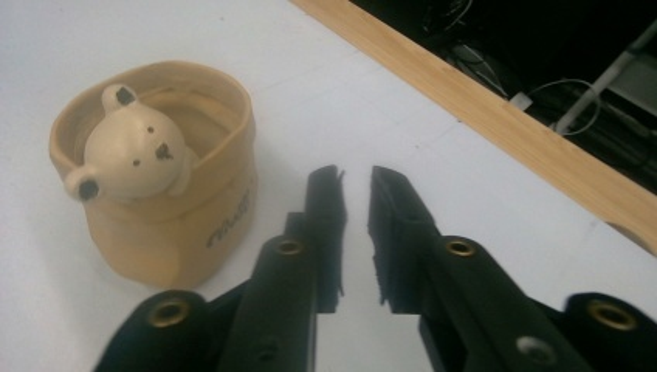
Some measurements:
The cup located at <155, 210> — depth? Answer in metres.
Roughly 0.118 metres
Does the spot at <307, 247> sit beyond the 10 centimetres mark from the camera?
Nope
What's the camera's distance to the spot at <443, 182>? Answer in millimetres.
Roughly 239 millimetres
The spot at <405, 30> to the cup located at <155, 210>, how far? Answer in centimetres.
Roughly 149.4 centimetres
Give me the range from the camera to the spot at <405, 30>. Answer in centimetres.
Roughly 140.3 centimetres
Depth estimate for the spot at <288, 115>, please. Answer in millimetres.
Roughly 258 millimetres
